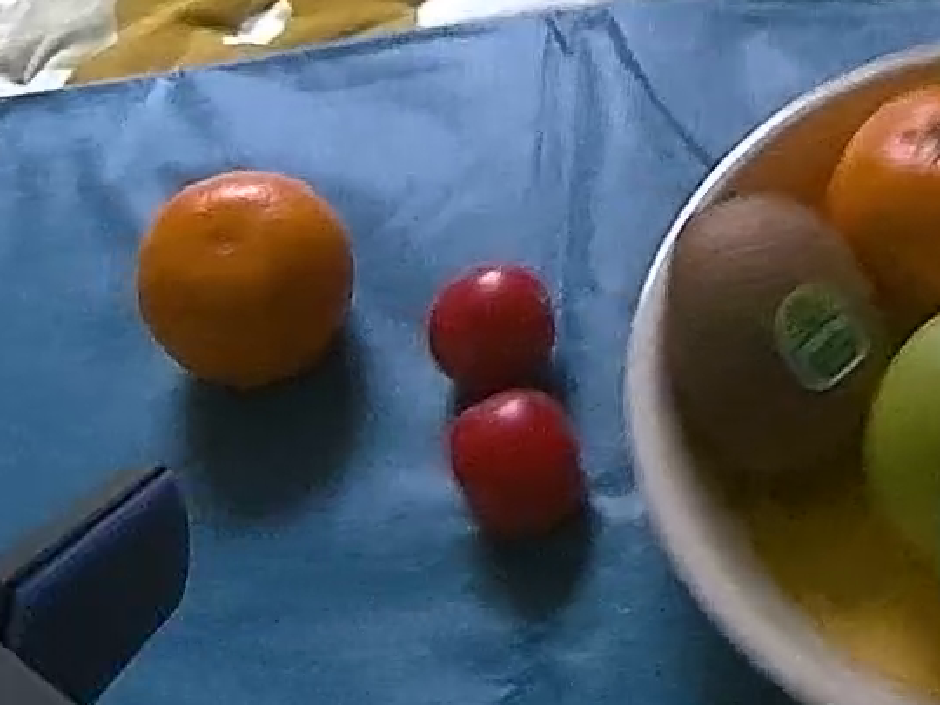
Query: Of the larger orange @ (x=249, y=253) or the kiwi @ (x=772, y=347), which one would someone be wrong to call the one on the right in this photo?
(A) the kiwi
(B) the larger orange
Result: B
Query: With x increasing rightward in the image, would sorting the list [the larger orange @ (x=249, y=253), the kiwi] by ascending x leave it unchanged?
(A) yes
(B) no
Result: A
